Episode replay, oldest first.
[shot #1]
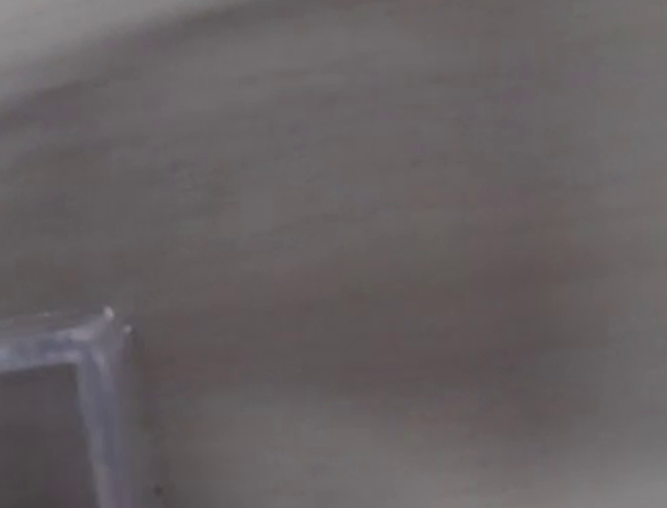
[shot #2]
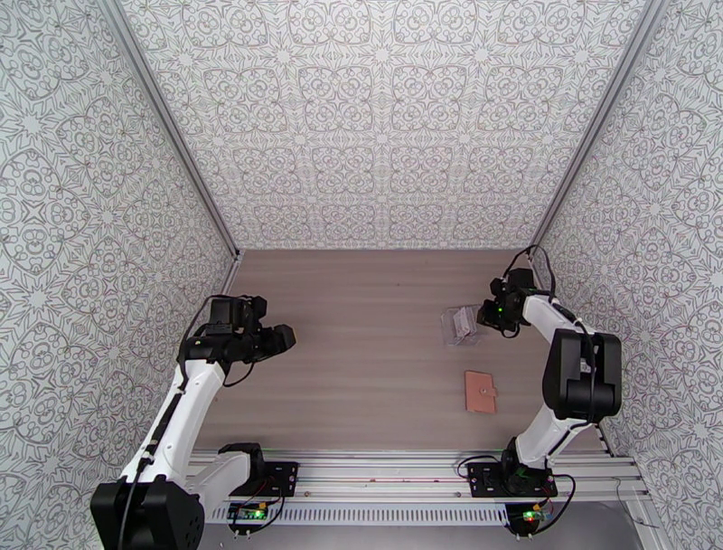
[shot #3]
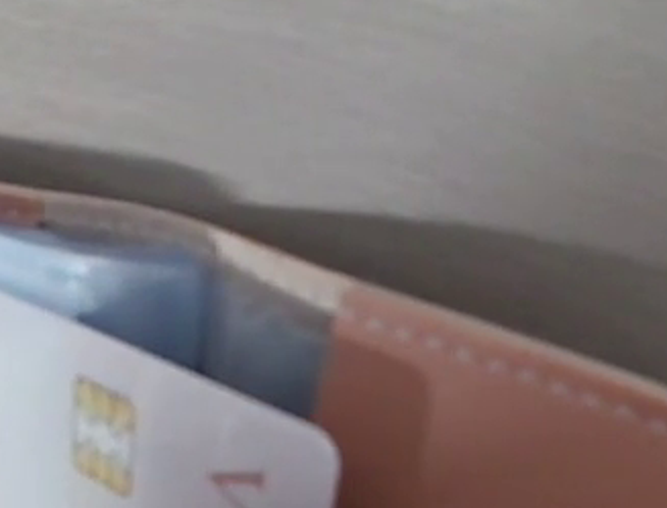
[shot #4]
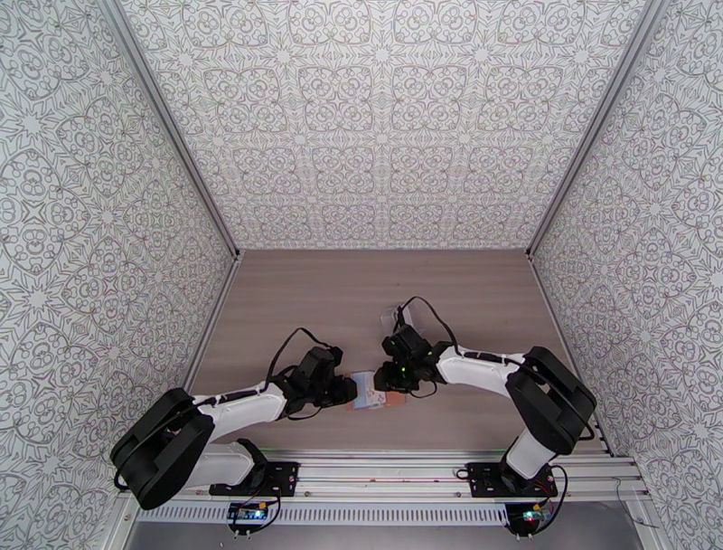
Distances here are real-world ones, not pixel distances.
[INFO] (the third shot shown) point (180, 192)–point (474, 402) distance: 1.6 inches.
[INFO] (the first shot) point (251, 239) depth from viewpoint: 5.2 inches.
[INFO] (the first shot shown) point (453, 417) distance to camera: 5.0 inches.
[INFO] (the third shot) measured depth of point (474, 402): 3.0 inches.
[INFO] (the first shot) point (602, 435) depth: 4.9 inches.
